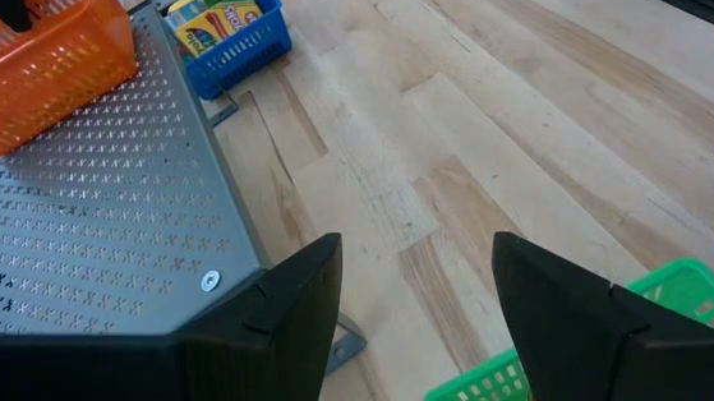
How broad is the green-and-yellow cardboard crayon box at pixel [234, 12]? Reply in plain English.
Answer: Roughly 1.6 inches.
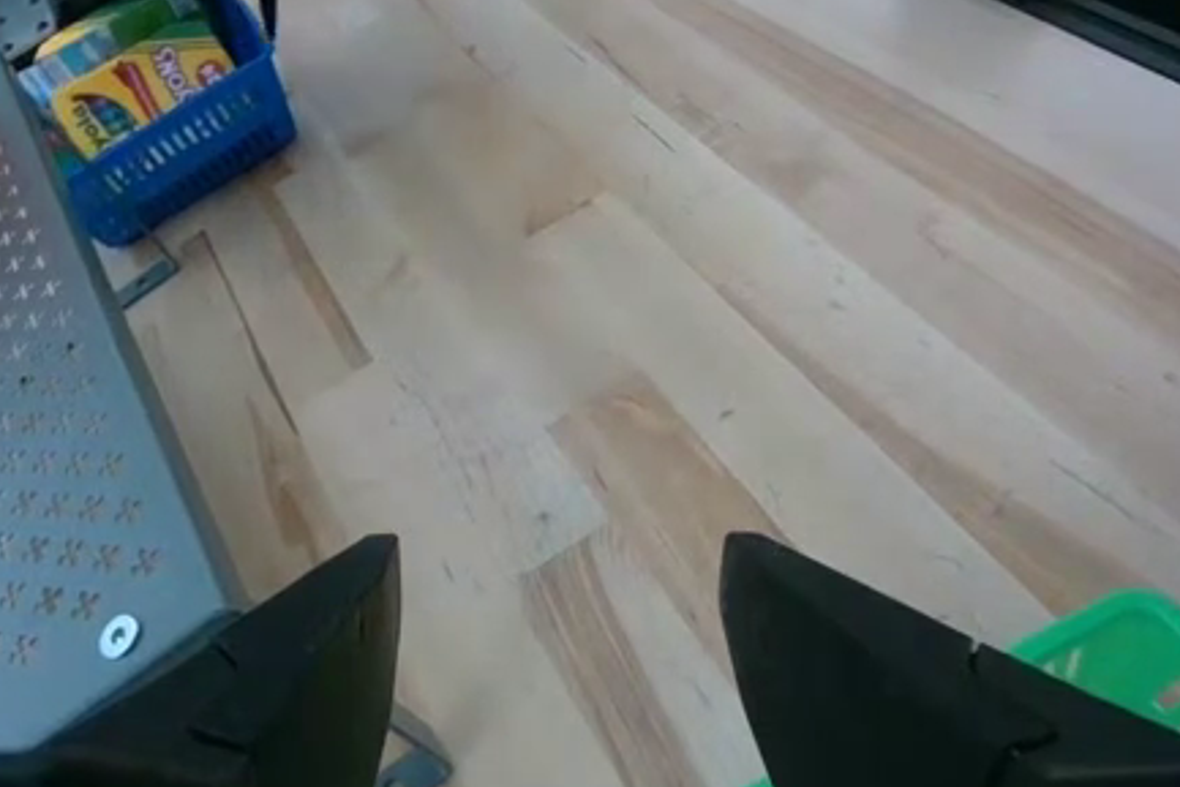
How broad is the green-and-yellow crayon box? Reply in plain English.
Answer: Roughly 1.5 inches.
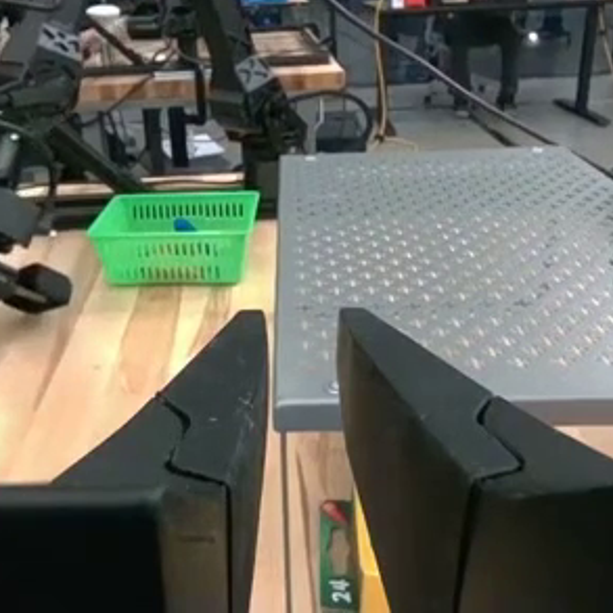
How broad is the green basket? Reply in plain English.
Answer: Roughly 5.6 inches.
